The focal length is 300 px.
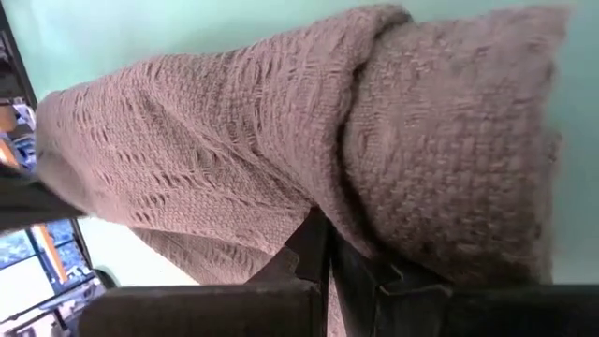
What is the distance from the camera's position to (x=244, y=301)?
3.5cm

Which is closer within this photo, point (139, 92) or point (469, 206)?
point (469, 206)

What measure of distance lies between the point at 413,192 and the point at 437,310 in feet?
0.10

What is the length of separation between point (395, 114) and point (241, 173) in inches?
2.30

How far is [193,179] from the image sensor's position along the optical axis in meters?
0.12

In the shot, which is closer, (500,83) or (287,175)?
(500,83)

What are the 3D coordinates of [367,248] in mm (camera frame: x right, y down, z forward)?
(16, 19, 73)

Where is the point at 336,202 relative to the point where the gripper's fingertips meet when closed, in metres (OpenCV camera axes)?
(-0.001, -0.011, -0.033)

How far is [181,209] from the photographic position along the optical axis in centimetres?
13.3

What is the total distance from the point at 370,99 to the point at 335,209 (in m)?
0.03

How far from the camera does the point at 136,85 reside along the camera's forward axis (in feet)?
0.39

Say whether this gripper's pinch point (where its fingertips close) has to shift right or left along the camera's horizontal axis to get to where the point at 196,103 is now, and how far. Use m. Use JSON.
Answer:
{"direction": "left", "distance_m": 0.046}

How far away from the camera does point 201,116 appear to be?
103 millimetres

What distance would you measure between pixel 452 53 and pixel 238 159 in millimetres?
70

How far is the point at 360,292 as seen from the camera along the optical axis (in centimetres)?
7.0

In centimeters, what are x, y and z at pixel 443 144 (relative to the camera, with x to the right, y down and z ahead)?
(2.9, -0.5, 6.2)

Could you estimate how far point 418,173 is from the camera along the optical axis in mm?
65

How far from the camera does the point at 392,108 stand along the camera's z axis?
0.224ft

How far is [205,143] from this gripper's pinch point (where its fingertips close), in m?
0.05

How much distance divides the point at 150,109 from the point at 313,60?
7.5 cm

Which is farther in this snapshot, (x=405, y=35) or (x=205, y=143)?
(x=205, y=143)

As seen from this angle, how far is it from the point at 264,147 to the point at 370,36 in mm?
43

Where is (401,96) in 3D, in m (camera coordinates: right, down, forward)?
(0.022, -0.017, 0.068)

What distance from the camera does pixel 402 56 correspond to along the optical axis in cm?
6.9
